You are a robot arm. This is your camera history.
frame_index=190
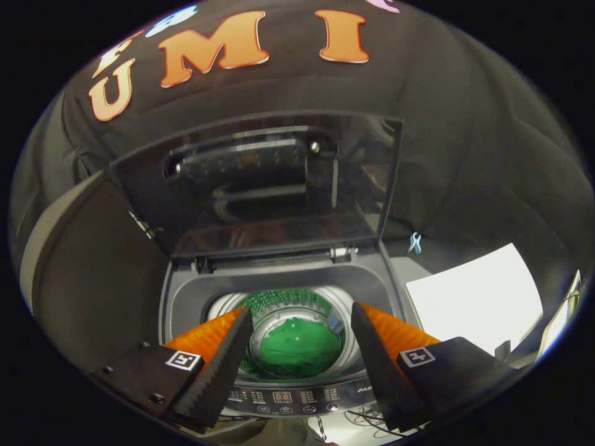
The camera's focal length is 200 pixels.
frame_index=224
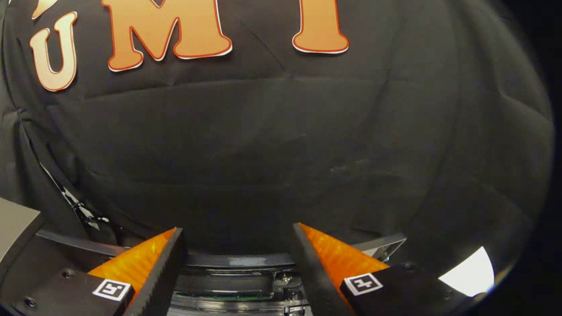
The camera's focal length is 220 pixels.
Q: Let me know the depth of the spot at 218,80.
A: About 56.0 cm
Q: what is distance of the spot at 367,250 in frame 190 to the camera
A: About 32.4 cm
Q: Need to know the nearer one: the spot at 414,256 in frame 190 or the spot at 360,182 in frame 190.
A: The spot at 360,182 in frame 190
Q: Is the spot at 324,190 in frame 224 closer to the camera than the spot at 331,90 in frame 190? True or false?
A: False
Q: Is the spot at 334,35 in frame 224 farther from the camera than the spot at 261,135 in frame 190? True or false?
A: True
